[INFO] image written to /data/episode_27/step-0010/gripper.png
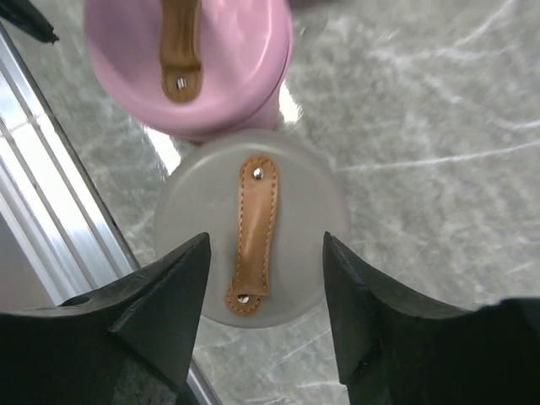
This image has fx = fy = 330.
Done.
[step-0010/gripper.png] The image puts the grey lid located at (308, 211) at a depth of seventeen centimetres.
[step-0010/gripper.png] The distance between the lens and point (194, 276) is twelve centimetres.
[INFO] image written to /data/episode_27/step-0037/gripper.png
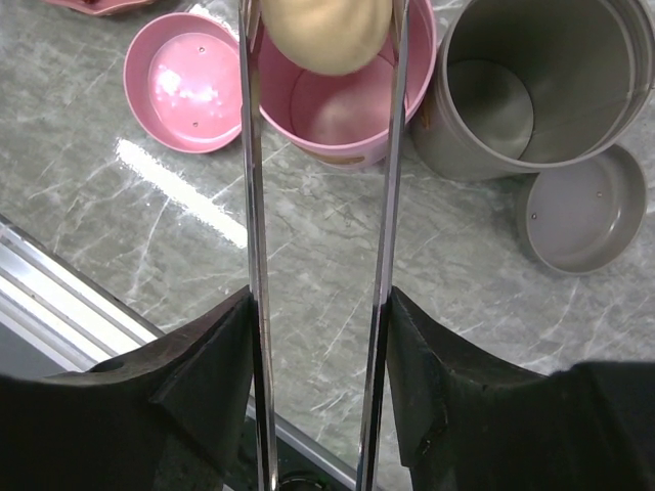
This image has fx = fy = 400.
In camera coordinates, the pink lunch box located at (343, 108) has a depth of thirty-six centimetres.
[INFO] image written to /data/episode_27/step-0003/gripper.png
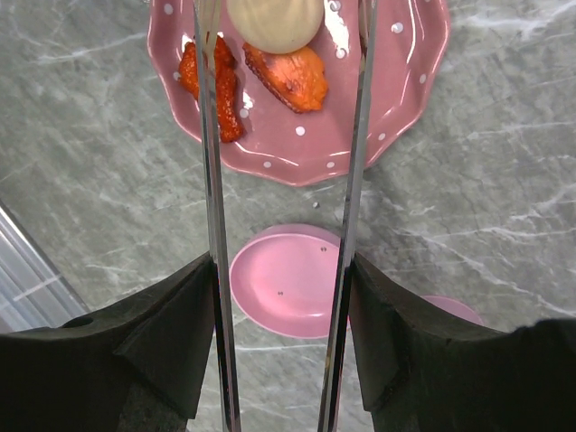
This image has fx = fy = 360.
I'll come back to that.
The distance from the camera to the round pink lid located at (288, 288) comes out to thirty-one centimetres.
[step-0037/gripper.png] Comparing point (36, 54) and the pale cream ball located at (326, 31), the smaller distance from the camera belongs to the pale cream ball located at (326, 31).
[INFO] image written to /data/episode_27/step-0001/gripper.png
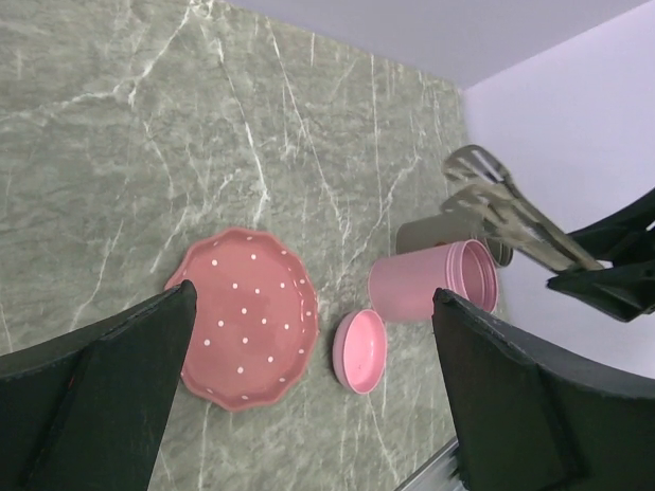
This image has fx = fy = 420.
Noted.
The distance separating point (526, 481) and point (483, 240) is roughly fifty-five centimetres.
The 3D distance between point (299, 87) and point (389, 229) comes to twenty-seven centimetres.
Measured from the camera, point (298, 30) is sixty-three centimetres away.
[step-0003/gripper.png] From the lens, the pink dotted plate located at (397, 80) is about twenty-four centimetres away.
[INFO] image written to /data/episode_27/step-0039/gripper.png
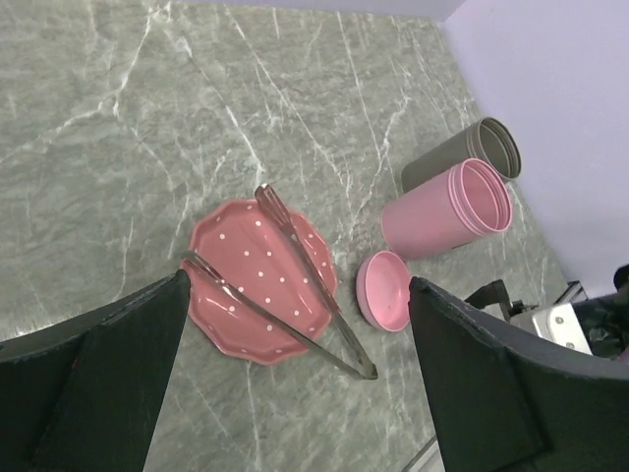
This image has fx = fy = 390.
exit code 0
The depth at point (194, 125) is forty-nine centimetres.
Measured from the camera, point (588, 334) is thirty-four centimetres away.
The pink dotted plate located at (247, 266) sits forty-six centimetres from the camera.
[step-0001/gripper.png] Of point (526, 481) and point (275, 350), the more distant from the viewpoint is point (275, 350).
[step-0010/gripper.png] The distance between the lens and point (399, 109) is thirty-three centimetres.
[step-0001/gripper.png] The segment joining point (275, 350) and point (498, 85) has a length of eighty-four centimetres.
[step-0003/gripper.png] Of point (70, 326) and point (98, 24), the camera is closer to point (70, 326).
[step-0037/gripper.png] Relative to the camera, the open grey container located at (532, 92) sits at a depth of thirty-three centimetres.
